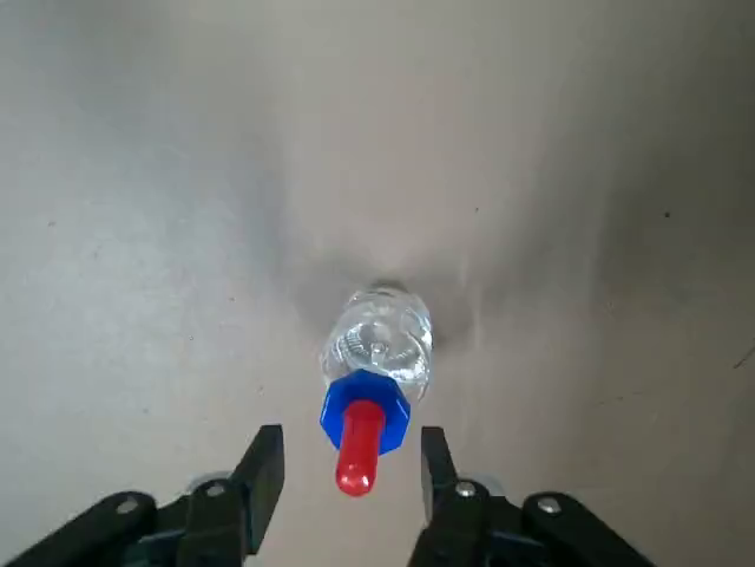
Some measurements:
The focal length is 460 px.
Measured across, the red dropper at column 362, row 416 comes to 13 mm.
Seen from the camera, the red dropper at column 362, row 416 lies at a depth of 169 mm.
